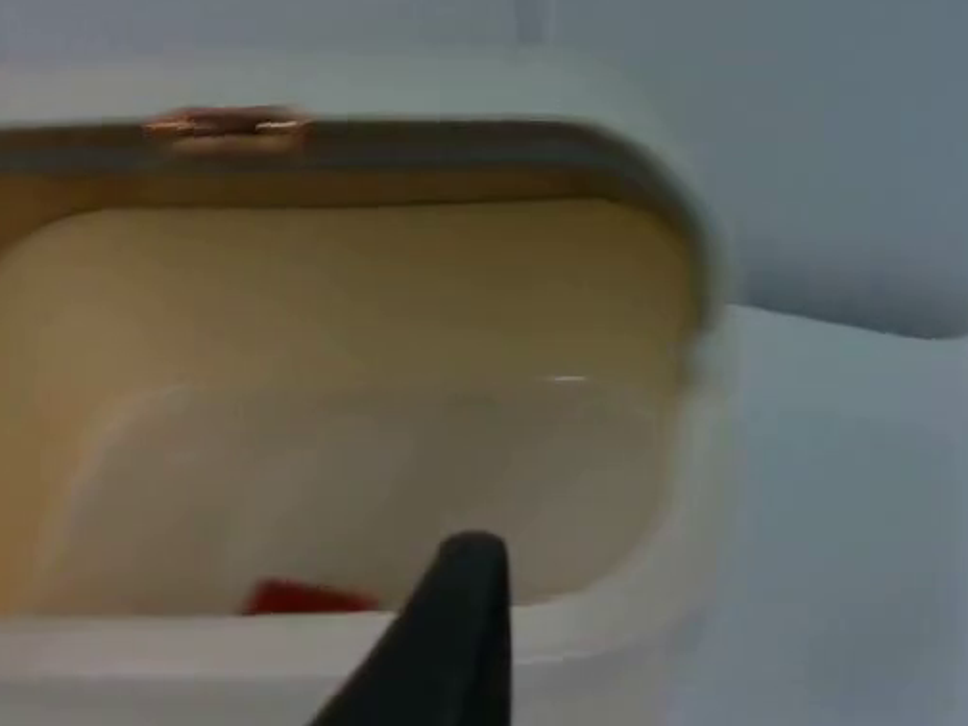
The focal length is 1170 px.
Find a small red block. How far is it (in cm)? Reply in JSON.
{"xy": [308, 596], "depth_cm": 54.2}
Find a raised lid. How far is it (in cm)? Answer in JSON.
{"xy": [354, 131], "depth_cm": 41.8}
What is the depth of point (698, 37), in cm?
59.4
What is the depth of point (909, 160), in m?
0.599
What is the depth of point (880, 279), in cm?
65.8
